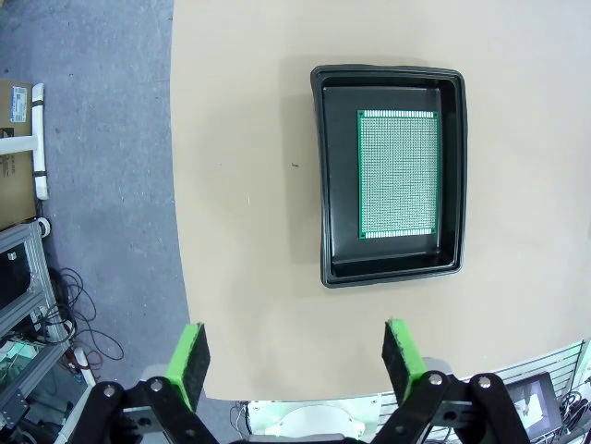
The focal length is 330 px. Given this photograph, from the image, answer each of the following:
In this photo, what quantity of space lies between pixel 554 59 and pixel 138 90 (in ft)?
3.977

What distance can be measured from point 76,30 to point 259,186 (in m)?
1.317

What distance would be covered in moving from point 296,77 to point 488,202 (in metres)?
0.232

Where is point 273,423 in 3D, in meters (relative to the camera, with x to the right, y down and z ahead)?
(-0.040, 0.358, 0.531)

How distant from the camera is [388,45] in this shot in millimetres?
268

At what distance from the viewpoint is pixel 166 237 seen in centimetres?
119.1

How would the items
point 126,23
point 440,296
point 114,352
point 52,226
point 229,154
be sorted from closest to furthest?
point 229,154, point 440,296, point 126,23, point 52,226, point 114,352

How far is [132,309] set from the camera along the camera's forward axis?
1.267 meters

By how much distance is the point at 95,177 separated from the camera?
3.676 ft

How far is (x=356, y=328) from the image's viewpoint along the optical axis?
1.121 ft

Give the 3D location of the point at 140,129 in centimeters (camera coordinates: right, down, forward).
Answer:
(-56.5, -35.3, 108.6)

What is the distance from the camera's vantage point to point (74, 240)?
1.179 m

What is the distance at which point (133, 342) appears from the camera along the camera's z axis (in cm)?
131.1

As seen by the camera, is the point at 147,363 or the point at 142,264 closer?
the point at 142,264

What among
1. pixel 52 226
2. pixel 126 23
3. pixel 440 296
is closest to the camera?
pixel 440 296

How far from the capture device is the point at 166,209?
116.3 cm

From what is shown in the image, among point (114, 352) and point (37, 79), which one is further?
point (114, 352)

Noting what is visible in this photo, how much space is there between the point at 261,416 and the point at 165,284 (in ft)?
2.796

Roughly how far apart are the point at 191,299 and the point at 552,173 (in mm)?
433

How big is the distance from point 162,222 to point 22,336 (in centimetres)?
90.7

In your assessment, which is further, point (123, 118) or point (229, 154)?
point (123, 118)

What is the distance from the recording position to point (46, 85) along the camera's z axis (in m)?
1.005

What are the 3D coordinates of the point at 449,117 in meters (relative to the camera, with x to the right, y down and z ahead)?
(0.141, -0.099, 0.273)
